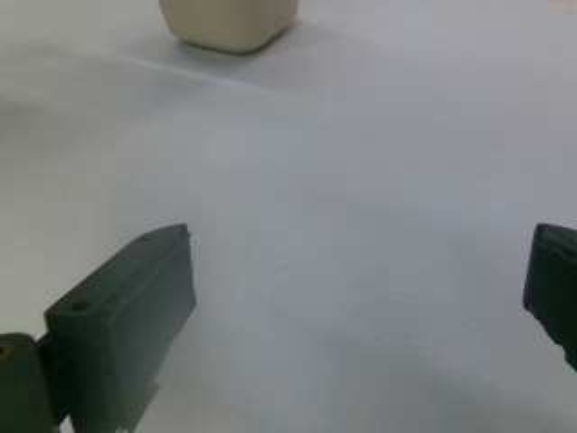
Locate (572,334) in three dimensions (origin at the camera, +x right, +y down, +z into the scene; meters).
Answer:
(0.060, 0.025, 0.077)

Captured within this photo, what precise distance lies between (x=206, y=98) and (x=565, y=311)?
222 millimetres

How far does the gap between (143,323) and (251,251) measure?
0.094 m

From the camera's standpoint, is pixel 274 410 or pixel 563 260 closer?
pixel 563 260

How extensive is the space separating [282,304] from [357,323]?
3.0cm

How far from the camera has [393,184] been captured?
0.607ft

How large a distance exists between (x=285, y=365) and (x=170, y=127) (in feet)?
0.508

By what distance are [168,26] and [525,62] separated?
24.7cm

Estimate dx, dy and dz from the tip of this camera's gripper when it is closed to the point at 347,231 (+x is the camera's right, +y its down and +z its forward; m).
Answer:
(0.007, 0.000, 0.059)

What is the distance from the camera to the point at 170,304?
3.43 inches

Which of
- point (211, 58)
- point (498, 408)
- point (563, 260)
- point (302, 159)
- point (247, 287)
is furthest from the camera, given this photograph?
point (211, 58)

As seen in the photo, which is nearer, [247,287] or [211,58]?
[247,287]

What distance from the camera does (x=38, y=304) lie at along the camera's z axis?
6.43 inches

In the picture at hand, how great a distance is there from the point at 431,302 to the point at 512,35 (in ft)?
0.765

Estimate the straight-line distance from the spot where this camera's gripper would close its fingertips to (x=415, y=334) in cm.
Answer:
5.2

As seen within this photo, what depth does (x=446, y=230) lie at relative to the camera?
16.5cm

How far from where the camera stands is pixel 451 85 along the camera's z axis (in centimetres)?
23.5

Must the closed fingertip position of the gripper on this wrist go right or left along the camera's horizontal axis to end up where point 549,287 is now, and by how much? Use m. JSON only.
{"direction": "right", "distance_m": 0.040}

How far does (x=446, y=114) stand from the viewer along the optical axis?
21.6 cm

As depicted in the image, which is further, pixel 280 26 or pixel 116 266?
pixel 280 26

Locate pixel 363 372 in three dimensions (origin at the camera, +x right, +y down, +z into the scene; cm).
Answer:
(2.5, 5.3, 13.1)

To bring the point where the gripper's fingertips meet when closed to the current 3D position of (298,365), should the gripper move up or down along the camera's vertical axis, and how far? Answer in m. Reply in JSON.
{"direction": "down", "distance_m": 0.045}

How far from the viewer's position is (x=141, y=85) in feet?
0.866

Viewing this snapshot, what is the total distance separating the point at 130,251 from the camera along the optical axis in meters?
0.084

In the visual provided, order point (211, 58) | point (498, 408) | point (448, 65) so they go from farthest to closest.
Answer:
1. point (211, 58)
2. point (448, 65)
3. point (498, 408)

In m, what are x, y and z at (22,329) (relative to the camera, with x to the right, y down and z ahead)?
(-0.100, 0.043, 0.157)

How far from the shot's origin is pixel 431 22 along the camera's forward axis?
29.1 cm
